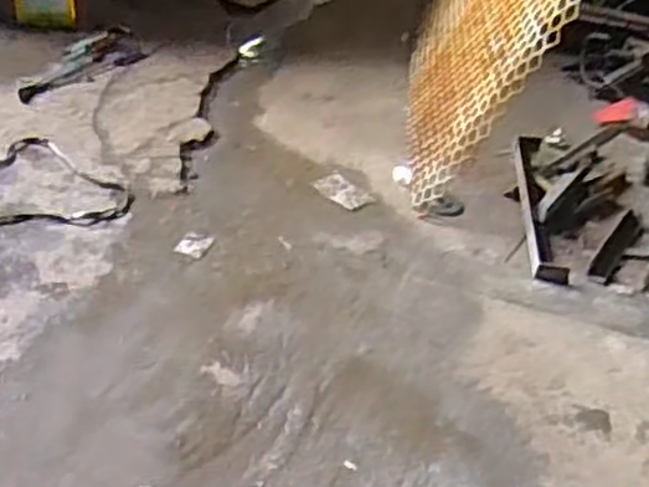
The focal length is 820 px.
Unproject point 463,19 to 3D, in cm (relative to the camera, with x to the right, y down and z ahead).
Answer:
(34.3, -55.4, 203.6)

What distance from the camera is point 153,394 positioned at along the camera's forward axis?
115.7cm

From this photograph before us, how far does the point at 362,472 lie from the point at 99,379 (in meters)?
0.393

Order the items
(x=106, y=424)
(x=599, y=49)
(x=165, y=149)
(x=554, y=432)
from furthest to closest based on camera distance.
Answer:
1. (x=599, y=49)
2. (x=165, y=149)
3. (x=554, y=432)
4. (x=106, y=424)

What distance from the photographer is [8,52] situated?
2075 millimetres

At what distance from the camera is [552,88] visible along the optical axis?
91.20 inches

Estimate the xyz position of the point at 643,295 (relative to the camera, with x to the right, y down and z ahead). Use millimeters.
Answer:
(608, 98, 1587)

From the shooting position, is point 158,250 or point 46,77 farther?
point 46,77

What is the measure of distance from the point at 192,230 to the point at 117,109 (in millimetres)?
526

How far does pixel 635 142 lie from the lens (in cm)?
199.3

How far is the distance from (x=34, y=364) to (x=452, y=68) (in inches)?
46.50

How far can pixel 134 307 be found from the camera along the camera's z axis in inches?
51.19

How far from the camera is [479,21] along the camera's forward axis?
1.910 metres

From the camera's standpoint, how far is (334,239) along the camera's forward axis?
62.36 inches

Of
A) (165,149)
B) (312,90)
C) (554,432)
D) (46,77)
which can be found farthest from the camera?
(312,90)

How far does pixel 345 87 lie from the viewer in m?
2.273

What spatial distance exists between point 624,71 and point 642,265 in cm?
85.7

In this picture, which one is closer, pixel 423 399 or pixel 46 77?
pixel 423 399

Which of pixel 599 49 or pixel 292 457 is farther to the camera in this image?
pixel 599 49

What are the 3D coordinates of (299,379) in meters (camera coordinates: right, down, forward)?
(-0.038, 0.206, 1.239)

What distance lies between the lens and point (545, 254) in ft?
5.312

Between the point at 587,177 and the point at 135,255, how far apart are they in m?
1.082

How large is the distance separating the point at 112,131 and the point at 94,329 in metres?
0.686
